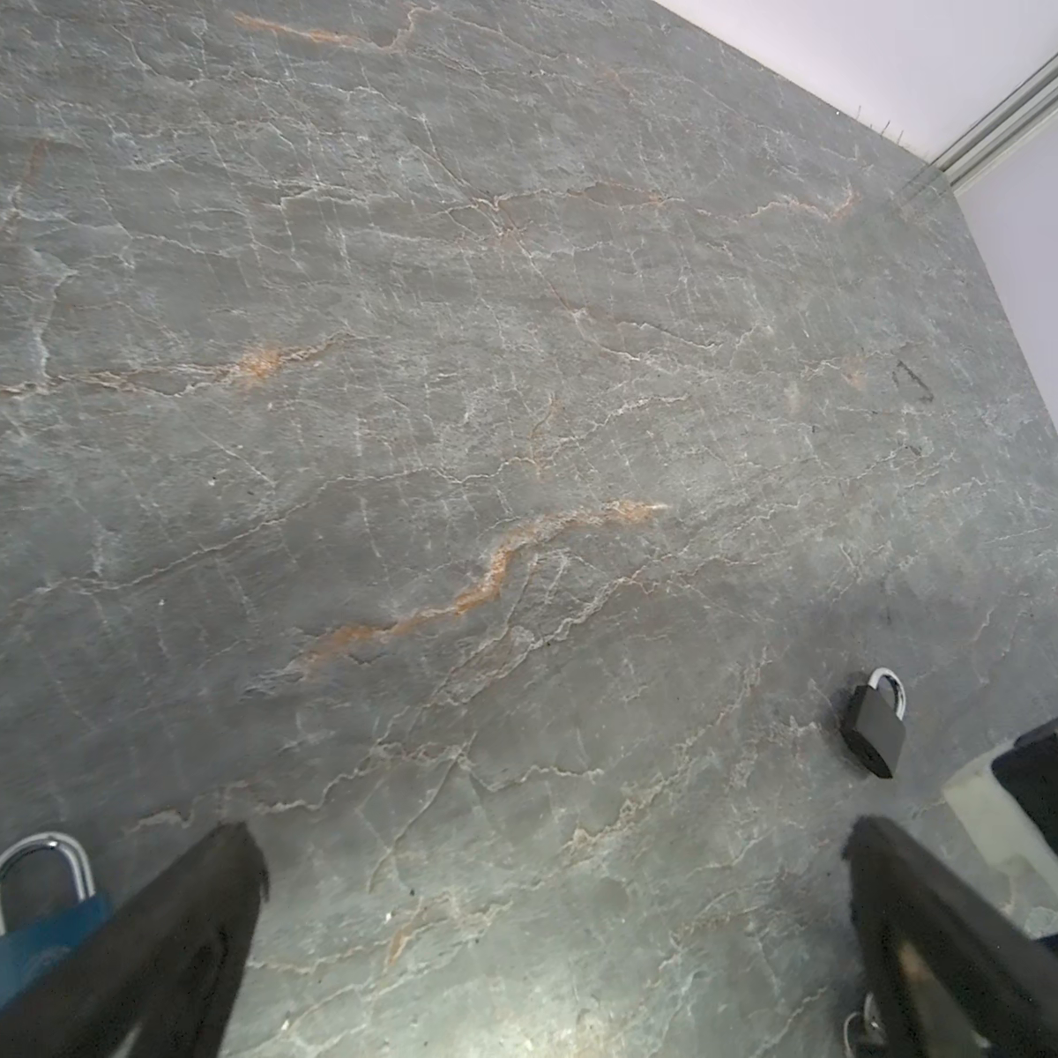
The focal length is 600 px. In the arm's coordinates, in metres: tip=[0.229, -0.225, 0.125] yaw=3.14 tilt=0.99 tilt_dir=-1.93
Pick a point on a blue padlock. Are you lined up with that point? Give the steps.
Blue padlock: pixel (15, 957)
Going straight down, the gripper lands at: (360, 843)
Gap right in the picture ≈ -0.078 m
Gap up in the picture ≈ -0.019 m
Picture right, in the arm's axes = (cos(yaw), sin(yaw)) = (cos(3.14), sin(3.14)) = (-1.000, 0.002)
Picture up, in the arm's axes = (-sin(yaw), cos(yaw)) = (-0.002, -1.000)
Move = gap right * picture right + gap up * picture up = -0.078 * (-1.000, 0.002) + (-0.019) * (-0.002, -1.000) = (0.078, 0.019) m
Goal = tip + move = (0.229, -0.225) + (0.078, 0.019) = (0.307, -0.206) m
Length of the move = sqrt(0.078^2 + 0.019^2) = 0.080 m
Lined up (within 0.02 m)? 0.080 >= 0.02, so no
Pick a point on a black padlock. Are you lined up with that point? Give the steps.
Black padlock: pixel (874, 725)
Going straight down, the gripper lands at: (360, 843)
Gap right in the picture ≈ 0.240 m
Gap up in the picture ≈ 0.044 m
Picture right, in the arm's axes = (cos(yaw), sin(yaw)) = (cos(3.14), sin(3.14)) = (-1.000, 0.002)
Picture up, in the arm's axes = (-sin(yaw), cos(yaw)) = (-0.002, -1.000)
Move = gap right * picture right + gap up * picture up = 0.240 * (-1.000, 0.002) + 0.044 * (-0.002, -1.000) = (-0.240, -0.044) m
Goal = tip + move = (0.229, -0.225) + (-0.240, -0.044) = (-0.011, -0.269) m
Length of the move = sqrt((-0.240)^2 + (-0.044)^2) = 0.244 m
Lined up (within 0.02 m)? 0.244 >= 0.02, so no
